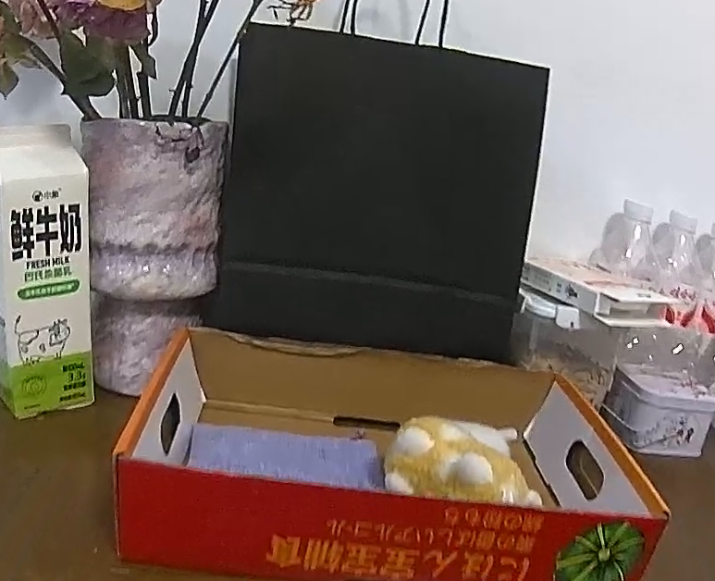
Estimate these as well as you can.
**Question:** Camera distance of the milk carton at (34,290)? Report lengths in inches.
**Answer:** 19.2 inches

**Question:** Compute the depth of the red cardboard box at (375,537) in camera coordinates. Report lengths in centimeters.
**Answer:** 35.8 centimeters

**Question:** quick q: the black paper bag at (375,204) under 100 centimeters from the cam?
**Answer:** yes

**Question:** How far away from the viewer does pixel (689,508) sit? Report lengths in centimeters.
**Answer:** 53.2 centimeters

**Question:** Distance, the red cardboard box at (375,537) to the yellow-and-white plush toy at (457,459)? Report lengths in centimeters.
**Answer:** 8.3 centimeters

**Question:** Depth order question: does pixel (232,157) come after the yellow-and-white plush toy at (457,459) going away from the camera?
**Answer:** yes

